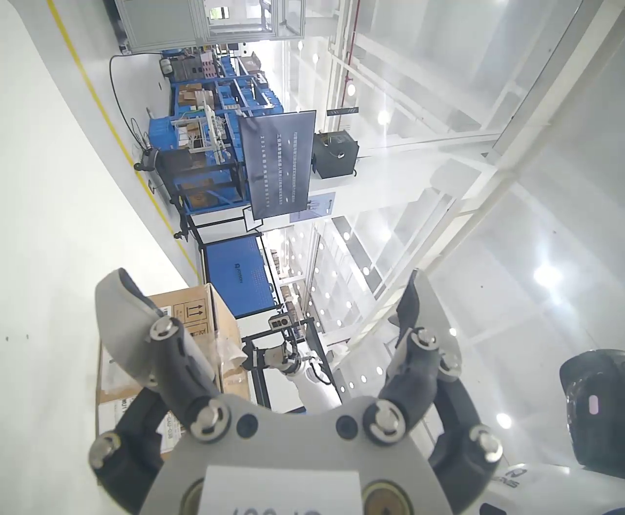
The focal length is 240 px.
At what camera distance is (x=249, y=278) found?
3871mm

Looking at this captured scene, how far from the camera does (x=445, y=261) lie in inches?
198.48

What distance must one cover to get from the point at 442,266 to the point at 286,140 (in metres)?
4.378

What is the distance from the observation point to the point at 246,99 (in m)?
4.360

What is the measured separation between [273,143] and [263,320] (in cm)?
240.7

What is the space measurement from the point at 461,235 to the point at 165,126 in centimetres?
564.9

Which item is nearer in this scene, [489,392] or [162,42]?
[162,42]

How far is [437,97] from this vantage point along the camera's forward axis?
4.087 m

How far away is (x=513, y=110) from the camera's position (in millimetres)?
3810

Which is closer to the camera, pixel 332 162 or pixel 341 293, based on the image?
pixel 332 162

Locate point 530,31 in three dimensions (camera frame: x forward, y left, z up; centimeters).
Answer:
(300.8, -355.2, 352.9)

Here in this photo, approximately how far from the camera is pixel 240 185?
9.553 ft

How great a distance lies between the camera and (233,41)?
2613mm

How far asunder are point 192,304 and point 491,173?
541.5 centimetres

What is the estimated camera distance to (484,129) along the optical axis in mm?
3984

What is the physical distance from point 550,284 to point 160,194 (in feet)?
20.363

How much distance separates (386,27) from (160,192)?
496.7 centimetres

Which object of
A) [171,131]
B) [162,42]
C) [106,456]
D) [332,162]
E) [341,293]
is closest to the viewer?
[106,456]

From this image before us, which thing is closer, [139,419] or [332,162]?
[139,419]

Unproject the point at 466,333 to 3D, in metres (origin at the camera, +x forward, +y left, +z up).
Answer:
(4.487, -3.321, -1.426)

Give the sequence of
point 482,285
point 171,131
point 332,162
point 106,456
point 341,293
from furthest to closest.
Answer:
point 341,293
point 482,285
point 332,162
point 171,131
point 106,456

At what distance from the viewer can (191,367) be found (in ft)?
0.242

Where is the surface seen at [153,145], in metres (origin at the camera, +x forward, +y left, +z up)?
(2.924, 1.871, 1.500)
